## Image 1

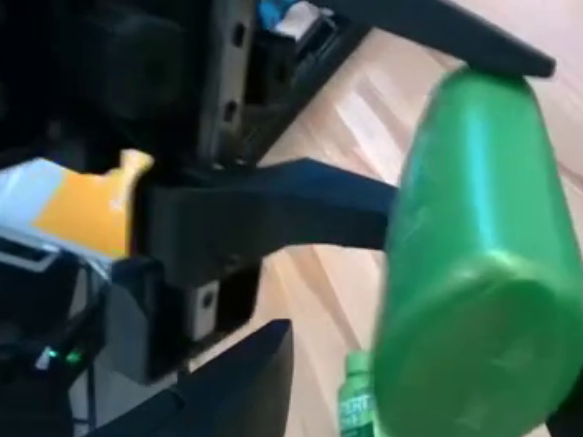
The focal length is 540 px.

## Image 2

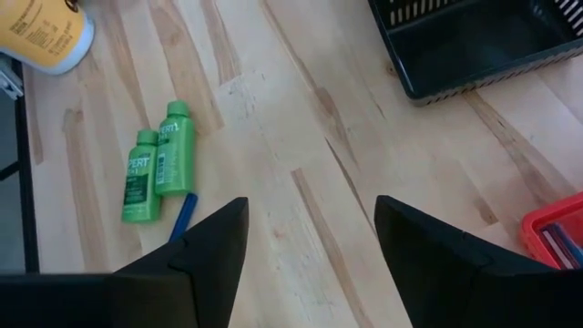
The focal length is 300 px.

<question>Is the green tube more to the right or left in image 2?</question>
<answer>Left</answer>
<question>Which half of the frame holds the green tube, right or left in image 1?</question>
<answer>Right</answer>
